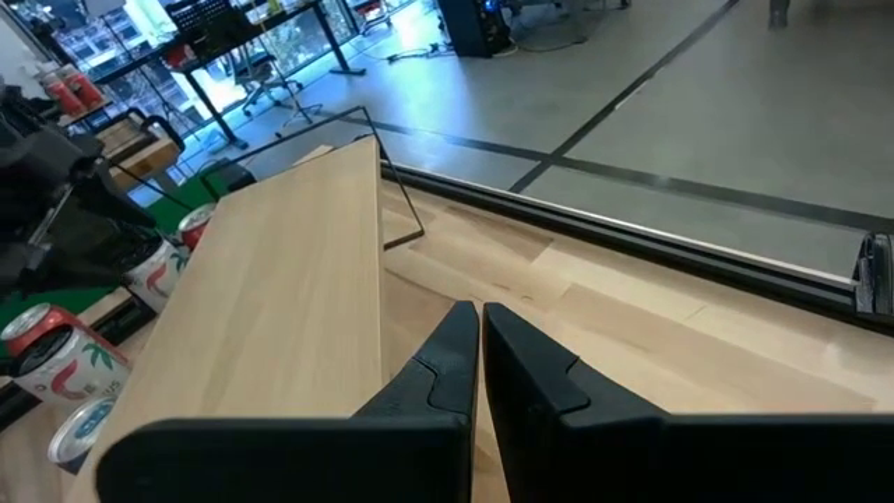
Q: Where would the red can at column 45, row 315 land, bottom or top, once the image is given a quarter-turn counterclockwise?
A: Bottom.
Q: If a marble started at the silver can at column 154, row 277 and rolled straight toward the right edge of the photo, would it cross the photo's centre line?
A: Yes.
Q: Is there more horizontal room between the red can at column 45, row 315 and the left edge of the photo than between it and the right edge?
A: No.
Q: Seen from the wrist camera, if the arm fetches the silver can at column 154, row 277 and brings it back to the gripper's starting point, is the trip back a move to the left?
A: No.
